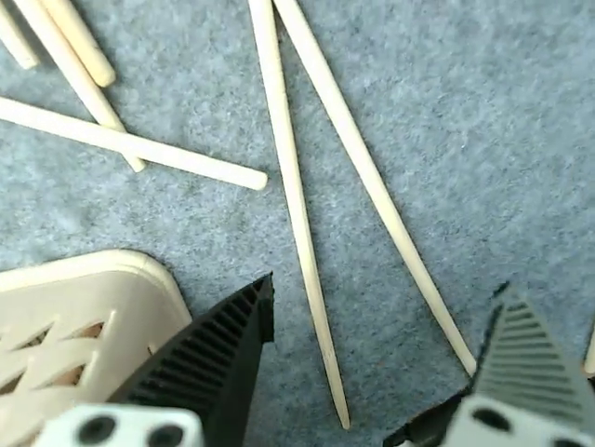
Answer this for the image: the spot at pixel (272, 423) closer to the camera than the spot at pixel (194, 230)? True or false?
false
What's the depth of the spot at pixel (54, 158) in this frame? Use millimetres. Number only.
127
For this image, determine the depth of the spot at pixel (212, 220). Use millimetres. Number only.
142
